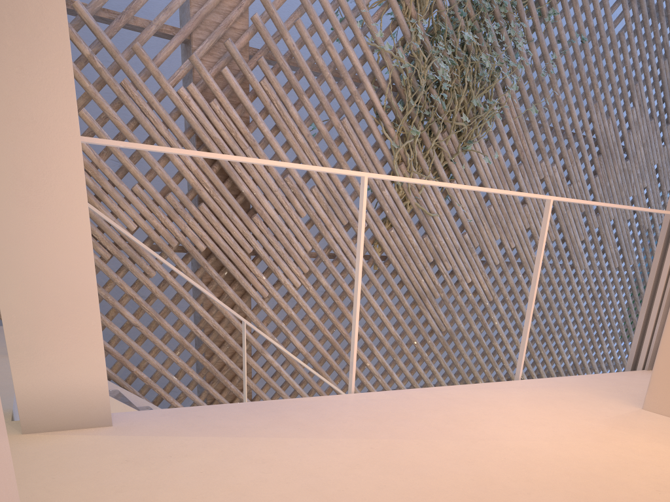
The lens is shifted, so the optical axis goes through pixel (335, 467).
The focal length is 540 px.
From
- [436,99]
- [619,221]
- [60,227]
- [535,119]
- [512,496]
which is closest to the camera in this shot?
[512,496]

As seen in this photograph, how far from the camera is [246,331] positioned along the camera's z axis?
2.57m

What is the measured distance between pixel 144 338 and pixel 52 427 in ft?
5.03

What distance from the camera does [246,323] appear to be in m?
1.94

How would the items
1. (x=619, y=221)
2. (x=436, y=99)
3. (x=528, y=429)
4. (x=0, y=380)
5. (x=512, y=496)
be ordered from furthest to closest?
(x=619, y=221) → (x=436, y=99) → (x=0, y=380) → (x=528, y=429) → (x=512, y=496)

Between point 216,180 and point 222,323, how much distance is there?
60 cm

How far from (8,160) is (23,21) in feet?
0.60

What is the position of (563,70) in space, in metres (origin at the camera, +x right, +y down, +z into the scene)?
(1.31, -2.28, 3.09)

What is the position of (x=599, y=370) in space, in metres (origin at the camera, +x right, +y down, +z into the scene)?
(2.20, -0.81, 4.47)

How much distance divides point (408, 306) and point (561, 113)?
5.02 feet

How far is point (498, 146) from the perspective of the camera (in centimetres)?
310

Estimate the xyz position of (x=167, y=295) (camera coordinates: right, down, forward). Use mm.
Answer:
(-1171, -1207, 3771)

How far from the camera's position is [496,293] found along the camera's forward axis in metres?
3.51

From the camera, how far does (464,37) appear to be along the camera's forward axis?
261 centimetres

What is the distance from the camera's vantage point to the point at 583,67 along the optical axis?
316 cm

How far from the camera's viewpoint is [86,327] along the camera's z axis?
0.93m

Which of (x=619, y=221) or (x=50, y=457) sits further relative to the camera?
(x=619, y=221)

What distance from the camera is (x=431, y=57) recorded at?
2.61 metres

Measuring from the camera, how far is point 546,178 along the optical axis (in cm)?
331

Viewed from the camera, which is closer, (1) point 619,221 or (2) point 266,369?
(2) point 266,369

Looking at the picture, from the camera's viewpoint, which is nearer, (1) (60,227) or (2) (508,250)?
(1) (60,227)

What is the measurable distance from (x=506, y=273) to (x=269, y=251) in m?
1.67

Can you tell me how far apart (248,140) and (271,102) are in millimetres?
183
